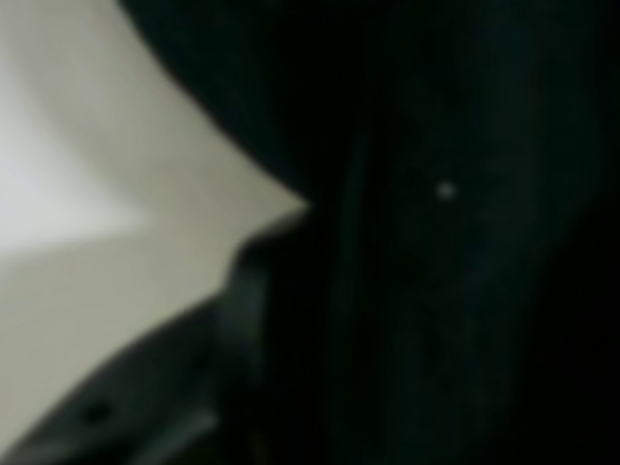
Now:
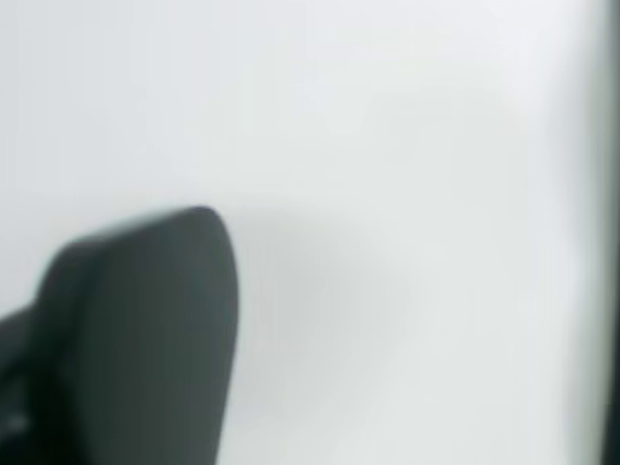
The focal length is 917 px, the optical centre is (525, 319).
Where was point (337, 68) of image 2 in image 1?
out of view
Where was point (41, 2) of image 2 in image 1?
out of view
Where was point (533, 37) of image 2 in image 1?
out of view
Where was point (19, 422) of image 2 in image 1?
on the gripper
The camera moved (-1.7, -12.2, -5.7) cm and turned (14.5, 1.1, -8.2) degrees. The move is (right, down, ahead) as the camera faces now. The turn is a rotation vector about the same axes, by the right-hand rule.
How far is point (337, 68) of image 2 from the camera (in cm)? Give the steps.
Same point in image 1: out of view, so can't triangulate
Depth by eye: about 18.2 cm
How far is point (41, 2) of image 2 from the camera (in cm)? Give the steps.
Same point in image 1: out of view, so can't triangulate
Depth by eye: about 19.4 cm
